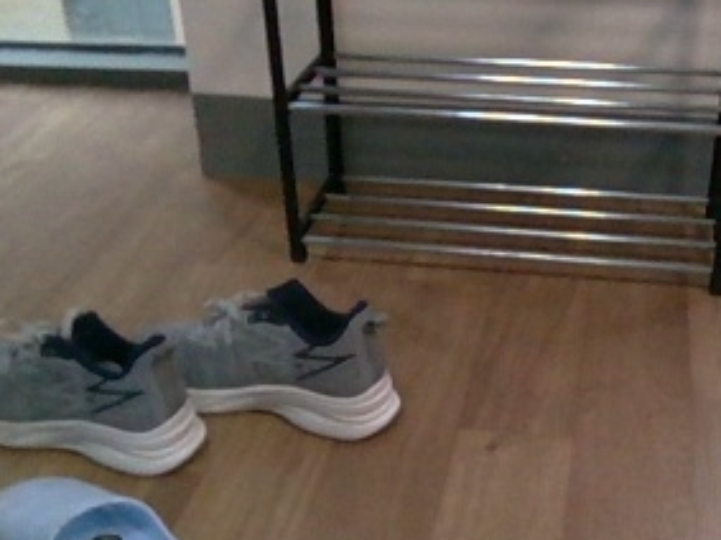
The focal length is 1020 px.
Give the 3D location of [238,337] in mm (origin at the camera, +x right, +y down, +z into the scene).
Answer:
(-113, 65, 969)

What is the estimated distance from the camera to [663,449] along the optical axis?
0.882 m

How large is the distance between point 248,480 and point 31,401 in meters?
0.230

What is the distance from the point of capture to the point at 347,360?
3.078 ft

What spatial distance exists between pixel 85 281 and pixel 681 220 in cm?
74.0

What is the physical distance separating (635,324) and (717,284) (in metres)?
0.131

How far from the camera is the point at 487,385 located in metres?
0.988

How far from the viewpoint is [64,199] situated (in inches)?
57.53

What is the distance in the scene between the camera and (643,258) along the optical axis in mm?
1202

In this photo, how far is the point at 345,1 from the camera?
1331mm

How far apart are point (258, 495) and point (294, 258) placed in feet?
1.475

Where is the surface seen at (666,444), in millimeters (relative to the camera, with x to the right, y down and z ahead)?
(277, 158, 889)

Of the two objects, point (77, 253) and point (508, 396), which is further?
point (77, 253)

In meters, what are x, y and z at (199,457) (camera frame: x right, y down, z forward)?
(-0.142, 0.168, 0.916)

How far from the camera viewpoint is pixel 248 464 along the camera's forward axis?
2.958 feet

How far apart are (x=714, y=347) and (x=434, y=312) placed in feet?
0.997

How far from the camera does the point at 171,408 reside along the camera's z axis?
93.8cm

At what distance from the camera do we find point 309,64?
1.383 metres

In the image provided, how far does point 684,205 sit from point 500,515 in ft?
2.152

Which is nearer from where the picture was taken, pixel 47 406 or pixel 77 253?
pixel 47 406
